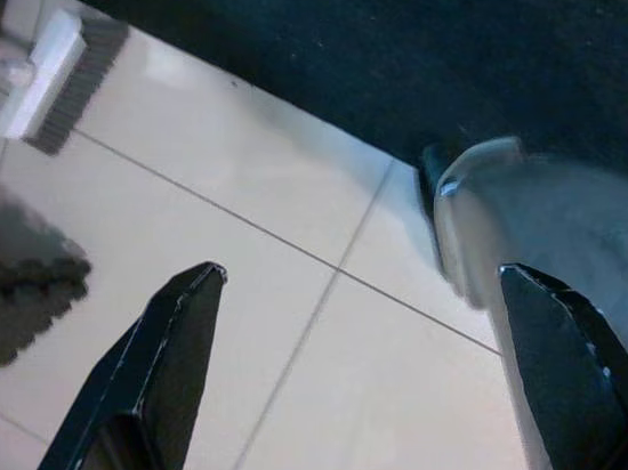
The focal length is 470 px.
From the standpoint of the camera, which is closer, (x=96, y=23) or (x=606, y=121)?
(x=606, y=121)

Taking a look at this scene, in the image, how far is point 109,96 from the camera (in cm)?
73.1

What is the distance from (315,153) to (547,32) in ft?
1.09

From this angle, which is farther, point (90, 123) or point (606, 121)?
point (90, 123)

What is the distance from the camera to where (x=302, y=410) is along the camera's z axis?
28.90 inches

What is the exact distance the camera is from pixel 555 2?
54.0cm

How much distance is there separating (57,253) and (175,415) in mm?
827

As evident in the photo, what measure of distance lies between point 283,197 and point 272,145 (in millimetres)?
78

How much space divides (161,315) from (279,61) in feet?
2.02

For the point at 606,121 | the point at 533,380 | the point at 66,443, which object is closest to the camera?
the point at 66,443

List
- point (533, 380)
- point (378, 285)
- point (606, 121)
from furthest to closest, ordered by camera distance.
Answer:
1. point (378, 285)
2. point (606, 121)
3. point (533, 380)

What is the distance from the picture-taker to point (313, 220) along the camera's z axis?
2.234 feet

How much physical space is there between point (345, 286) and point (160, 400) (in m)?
0.62

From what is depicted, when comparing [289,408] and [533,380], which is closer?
[533,380]

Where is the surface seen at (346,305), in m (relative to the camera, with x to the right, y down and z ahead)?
(0.048, 0.104, 0.692)

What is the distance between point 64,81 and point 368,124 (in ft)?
1.47

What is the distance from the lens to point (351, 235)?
672 mm

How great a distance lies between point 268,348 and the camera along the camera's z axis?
2.448 feet

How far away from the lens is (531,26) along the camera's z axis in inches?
21.71

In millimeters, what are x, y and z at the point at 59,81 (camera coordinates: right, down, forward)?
(-368, -223, 676)

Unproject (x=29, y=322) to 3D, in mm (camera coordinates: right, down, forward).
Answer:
(-441, 135, 736)

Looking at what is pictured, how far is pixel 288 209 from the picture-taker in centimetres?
68.7

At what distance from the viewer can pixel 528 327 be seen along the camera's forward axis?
0.10 metres
